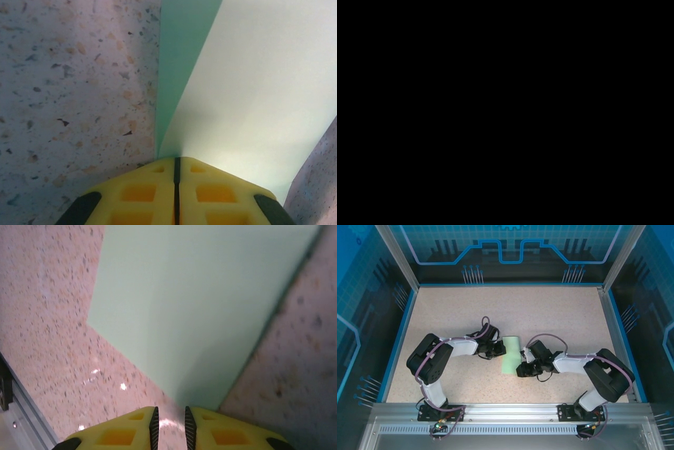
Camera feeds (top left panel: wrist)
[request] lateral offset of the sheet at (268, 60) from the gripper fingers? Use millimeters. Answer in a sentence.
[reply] To be in line with the sheet at (268, 60), the fingertips should slide 45 mm to the right.
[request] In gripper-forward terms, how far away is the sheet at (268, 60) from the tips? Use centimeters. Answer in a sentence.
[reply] Along the gripper's pointing direction, the sheet at (268, 60) lies ahead of the fingertips by 3.9 cm.
